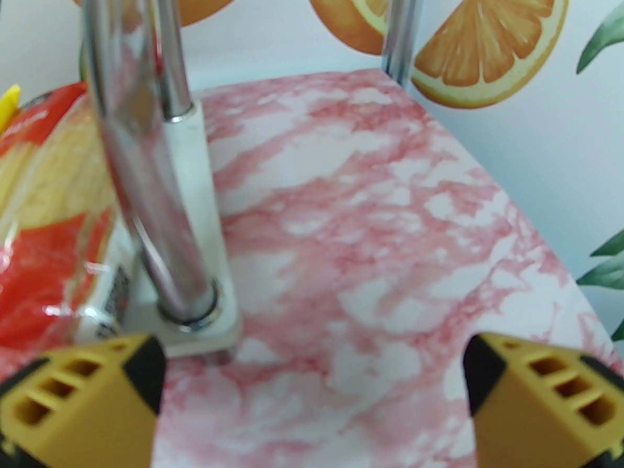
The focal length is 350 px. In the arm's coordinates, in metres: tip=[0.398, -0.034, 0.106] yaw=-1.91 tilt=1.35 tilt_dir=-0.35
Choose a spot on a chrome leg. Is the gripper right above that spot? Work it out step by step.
Chrome leg: pixel (136, 175)
Where the gripper would land: (309, 427)
Error right in the picture ≈ -0.048 m
Error up in the picture ≈ 0.024 m
Picture right, in the arm's axes = (cos(yaw), sin(yaw)) = (cos(-1.91), sin(-1.91)) = (-0.333, -0.943)
Picture up, in the arm's axes = (-sin(yaw), cos(yaw)) = (0.943, -0.333)
Move = error right × picture right + error up × picture up = -0.048 × (-0.333, -0.943) + 0.024 × (0.943, -0.333) = (0.039, 0.037) m
Goal = tip + move = (0.398, -0.034) + (0.039, 0.037) = (0.437, 0.003) m
Length of the move = √(0.039² + 0.037²) = 0.054 m
Lined up (within 0.02 m)? 0.054 ≥ 0.02, so no
